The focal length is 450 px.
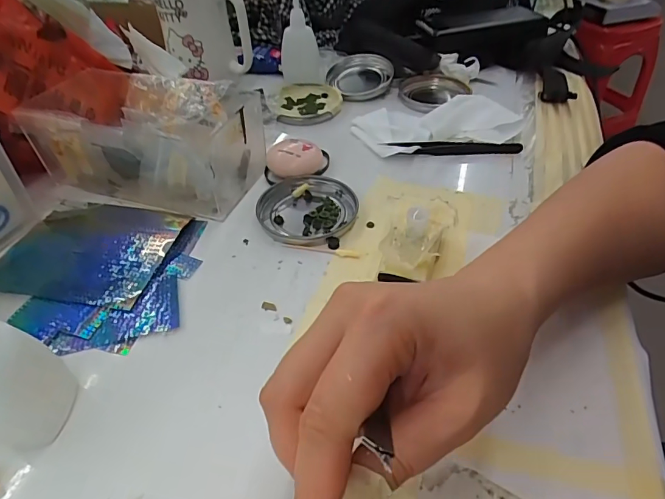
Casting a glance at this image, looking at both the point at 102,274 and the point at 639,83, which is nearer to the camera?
the point at 102,274

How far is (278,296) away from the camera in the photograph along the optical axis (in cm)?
30.0

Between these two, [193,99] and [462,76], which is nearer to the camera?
[193,99]

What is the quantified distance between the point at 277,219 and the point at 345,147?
0.428 feet

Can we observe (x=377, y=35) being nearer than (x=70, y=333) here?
No

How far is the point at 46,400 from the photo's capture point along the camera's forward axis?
0.222 metres

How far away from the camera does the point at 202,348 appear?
0.885 ft

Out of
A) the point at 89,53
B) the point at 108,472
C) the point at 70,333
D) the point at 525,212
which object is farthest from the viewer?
the point at 89,53

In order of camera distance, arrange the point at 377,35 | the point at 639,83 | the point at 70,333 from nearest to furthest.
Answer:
the point at 70,333
the point at 377,35
the point at 639,83

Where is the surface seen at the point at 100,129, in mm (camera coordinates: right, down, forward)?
(-177, -91, 340)

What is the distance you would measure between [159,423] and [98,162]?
0.226 meters

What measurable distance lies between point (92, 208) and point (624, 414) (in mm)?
401

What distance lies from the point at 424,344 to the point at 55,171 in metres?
0.381

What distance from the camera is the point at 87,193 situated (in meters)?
0.388

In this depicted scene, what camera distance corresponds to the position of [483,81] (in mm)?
536

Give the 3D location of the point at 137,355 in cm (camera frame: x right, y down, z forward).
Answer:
(-11.7, 6.4, 26.9)

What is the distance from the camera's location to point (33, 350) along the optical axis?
221 mm

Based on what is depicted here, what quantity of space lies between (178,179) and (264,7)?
40.5cm

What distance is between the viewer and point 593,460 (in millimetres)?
218

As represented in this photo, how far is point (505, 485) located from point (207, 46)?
18.73 inches

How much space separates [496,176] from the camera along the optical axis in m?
0.404

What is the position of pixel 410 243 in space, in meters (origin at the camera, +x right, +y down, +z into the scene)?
(0.050, -0.004, 0.286)

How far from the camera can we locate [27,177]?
1.303ft
